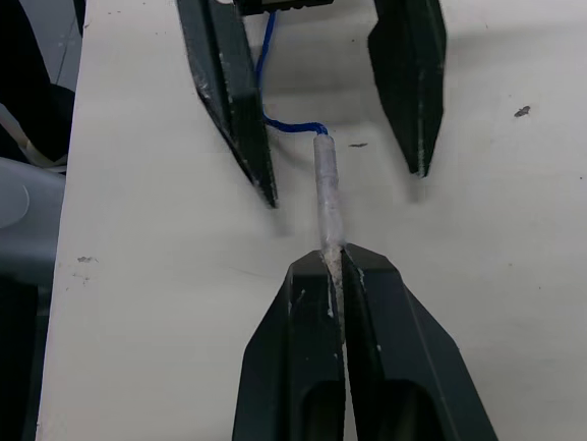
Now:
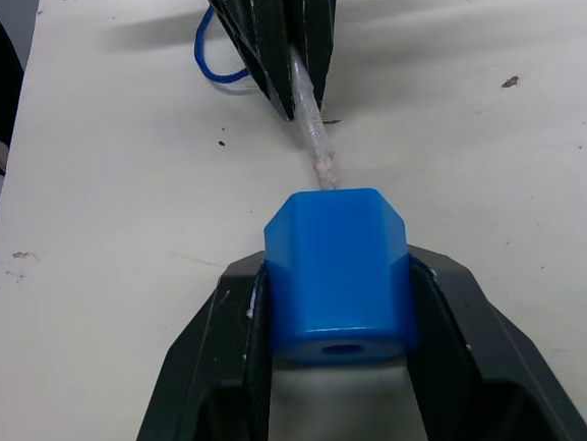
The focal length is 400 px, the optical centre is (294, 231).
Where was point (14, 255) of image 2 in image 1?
[79, 259]
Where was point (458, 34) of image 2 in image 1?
[476, 62]
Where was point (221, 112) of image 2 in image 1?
hidden
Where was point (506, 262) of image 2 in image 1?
[509, 282]
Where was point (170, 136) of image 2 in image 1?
[212, 155]
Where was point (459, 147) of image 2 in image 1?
[472, 174]
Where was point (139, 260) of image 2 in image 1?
[189, 269]
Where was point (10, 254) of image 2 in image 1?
[75, 258]
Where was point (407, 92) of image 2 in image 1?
hidden
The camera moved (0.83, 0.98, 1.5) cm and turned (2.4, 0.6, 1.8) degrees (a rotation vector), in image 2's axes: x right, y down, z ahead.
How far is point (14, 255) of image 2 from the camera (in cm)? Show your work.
Same point in image 1: (79, 259)
Lens distortion: small
Without the rotation = (79, 259) rotated by (-2.4, -0.6, -1.8) degrees = (74, 283)
Parallax in x = 74 - 14 = 60 px
Pixels from centre = 74 - 294 = -220 px
Depth = (focal length * move right - pixels from centre * move ahead) / parallax = (400 * 0.83 - (-220) * 1.5) / 60 = (332 - (-330)) / 60 = 662 / 60 = 11.0 cm
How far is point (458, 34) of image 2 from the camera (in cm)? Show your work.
Same point in image 1: (476, 62)
Lens distortion: small
Without the rotation = (476, 62) rotated by (-2.4, -0.6, -1.8) degrees = (463, 77)
Parallax in y = 77 - 34 = 43 px
Pixels from centre = 77 - 231 = -154 px
Depth = (focal length * move down - pixels from centre * move ahead) / parallax = (400 * 0.98 - (-154) * 1.5) / 43 = (392 - (-231)) / 43 = 623 / 43 = 14.5 cm
